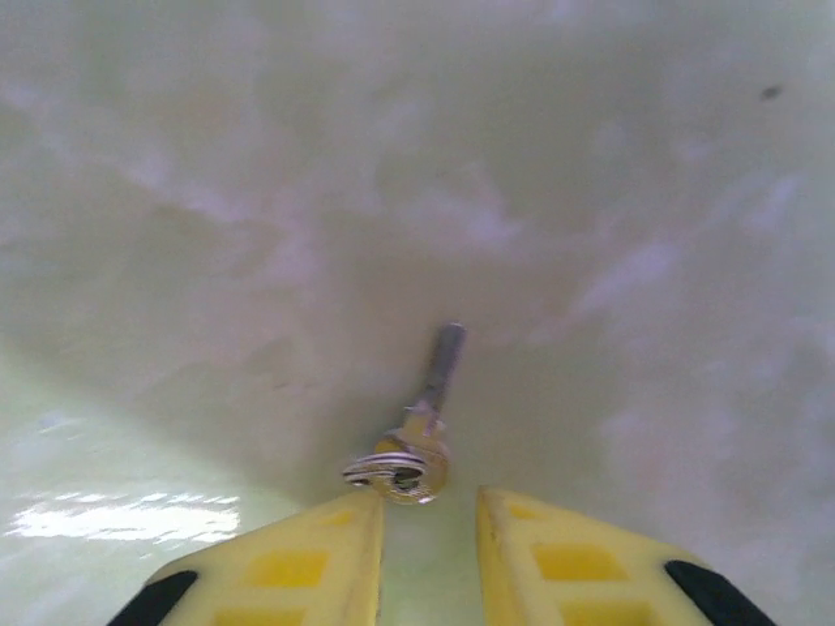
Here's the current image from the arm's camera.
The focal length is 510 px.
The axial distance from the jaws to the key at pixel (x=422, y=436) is 0.3 inches.
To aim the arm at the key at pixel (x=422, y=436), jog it 0.1 inches to the left and 0.4 inches up.
